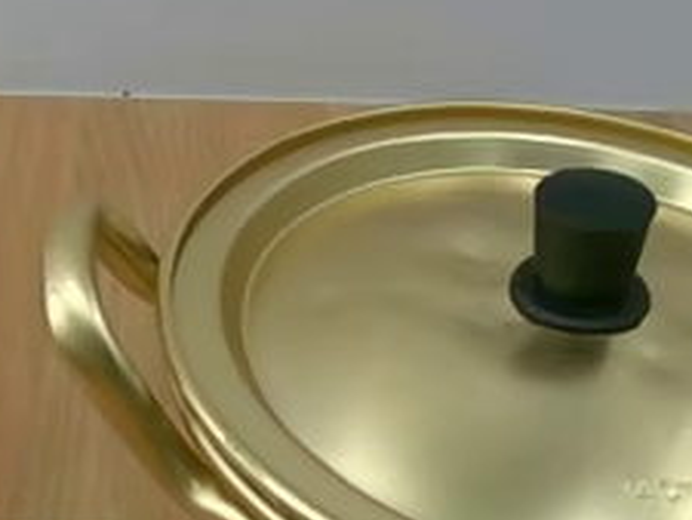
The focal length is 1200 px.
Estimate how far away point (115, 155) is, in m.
0.436
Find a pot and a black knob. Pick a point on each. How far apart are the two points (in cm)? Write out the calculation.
Pot: at (585, 432), depth ≈ 21.7 cm
Black knob: at (576, 284), depth ≈ 23.4 cm
Difference across the image ≈ 2.7 cm
Depth difference = 23.4 - 21.7 = 1.7 cm
Straight-line distance = √(difference across the image² + depth difference²) = √(2.7² + 1.7²) = 3.2 cm
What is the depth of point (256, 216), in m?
0.273
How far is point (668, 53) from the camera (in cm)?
46.3
